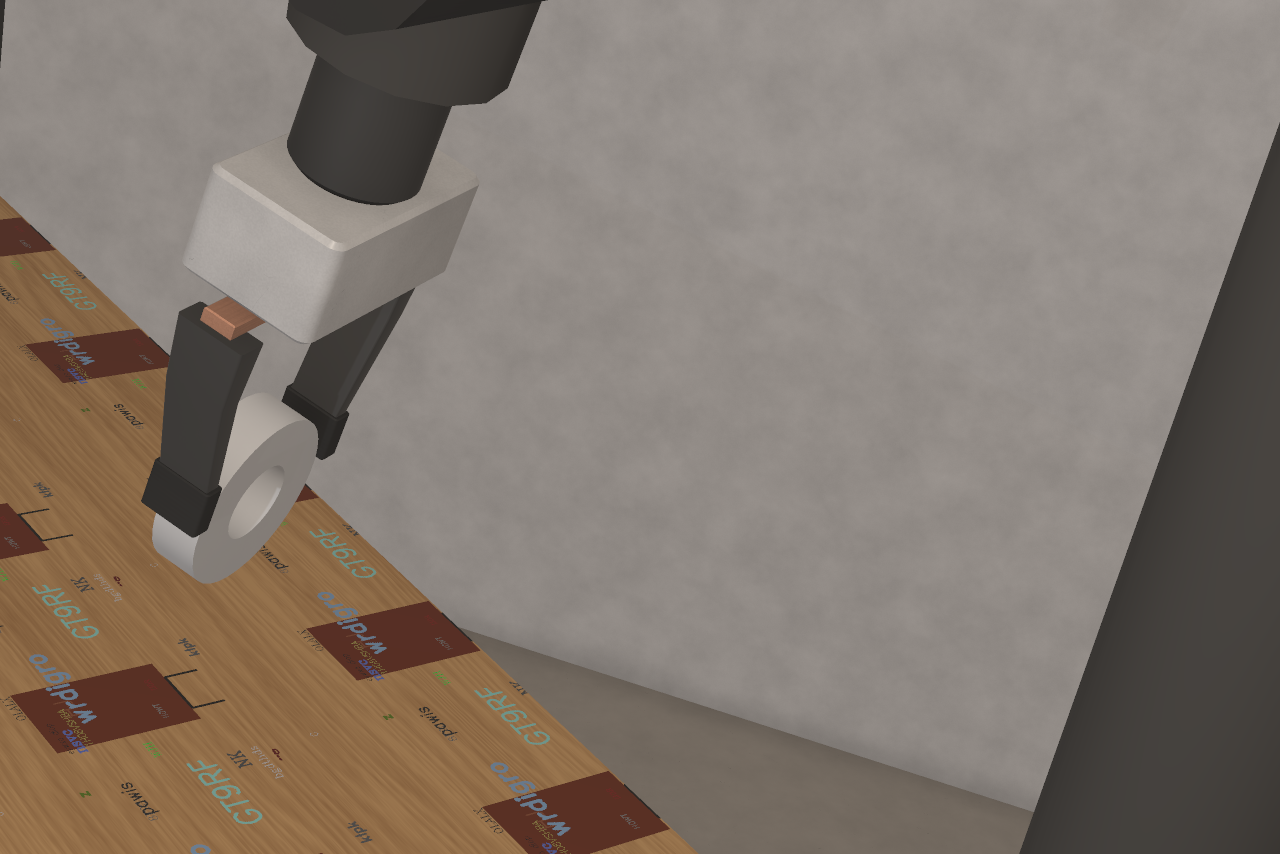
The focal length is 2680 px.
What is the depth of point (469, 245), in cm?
293.5
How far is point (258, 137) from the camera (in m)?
2.956
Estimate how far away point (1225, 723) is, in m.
0.689
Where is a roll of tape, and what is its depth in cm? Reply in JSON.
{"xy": [248, 491], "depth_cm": 100.2}
